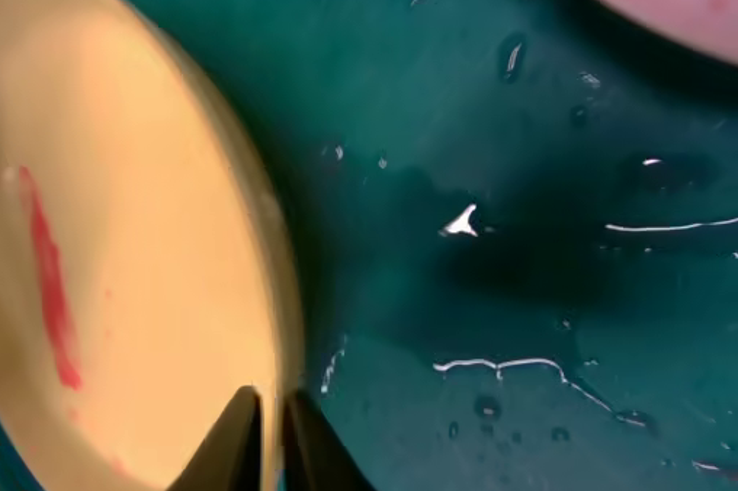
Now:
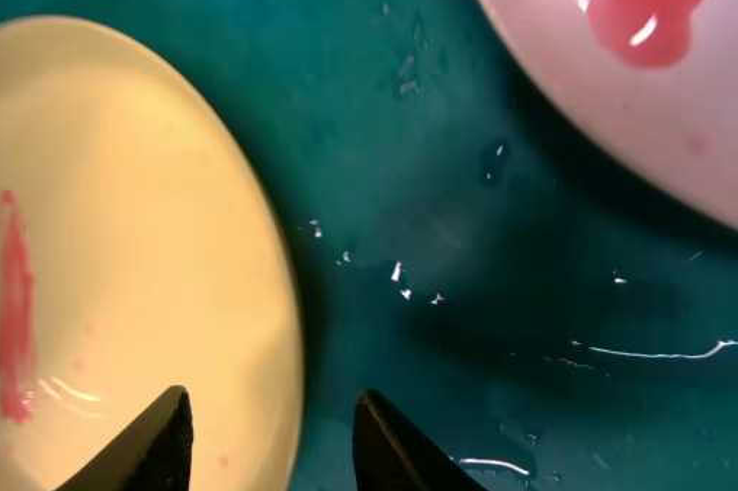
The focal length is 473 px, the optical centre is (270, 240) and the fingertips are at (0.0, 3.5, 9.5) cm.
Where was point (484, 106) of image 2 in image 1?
[499, 2]
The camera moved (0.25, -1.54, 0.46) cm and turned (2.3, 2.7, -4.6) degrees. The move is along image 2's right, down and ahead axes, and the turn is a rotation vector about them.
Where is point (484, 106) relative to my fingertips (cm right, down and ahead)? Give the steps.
In image 1: (499, 2)
Lens distortion: small
With the camera's turn undone = (499, 2) rotated by (-2.3, -2.7, 4.6) degrees = (485, 48)
Shift in y = 48 − 106 = -58 px
Pixels from centre = 48 − 240 = -192 px
Depth = (focal length × move down − pixels from centre × move ahead) ÷ shift = (473 × (-1.54) − (-192) × 0.46) ÷ (-58) = (-728.42 − (-88.32)) ÷ (-58) = -640.1 ÷ (-58) = 11.0 cm
Right of the camera = (x − centre x) × depth ÷ focal length = (484 − 270) × 11.0 ÷ 473 = 5.0 cm
Down from the camera = (y − centre y) × depth ÷ focal length = (106 − 240) × 11.0 ÷ 473 = -3.1 cm
Offset = (right, down, depth) − fingertips = (5.0, -3.1, 11.0) − (0.0, 3.5, 9.5) = (5.0, -6.6, 1.5) cm
Between the fingers? no
